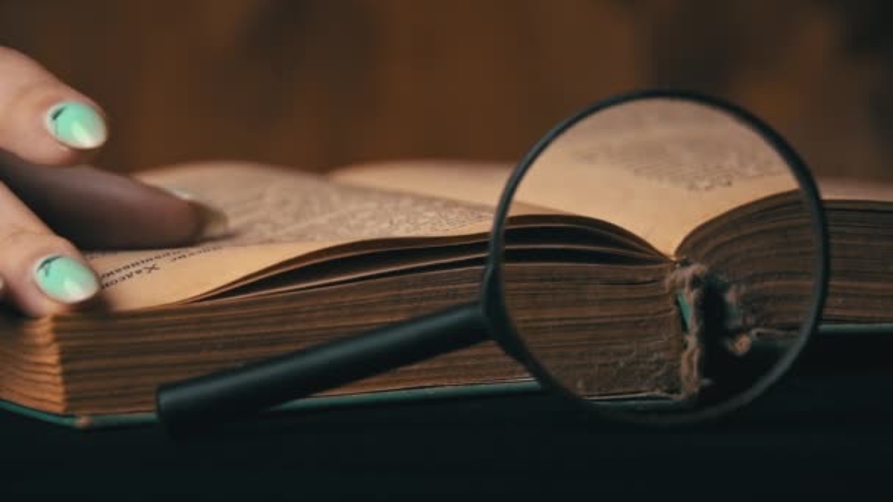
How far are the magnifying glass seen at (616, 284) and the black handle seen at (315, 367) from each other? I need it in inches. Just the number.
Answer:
3.3
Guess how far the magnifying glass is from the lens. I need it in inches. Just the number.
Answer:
17.6
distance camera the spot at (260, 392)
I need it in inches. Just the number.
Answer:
16.4
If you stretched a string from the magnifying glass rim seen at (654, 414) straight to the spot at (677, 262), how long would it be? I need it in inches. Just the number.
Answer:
1.7
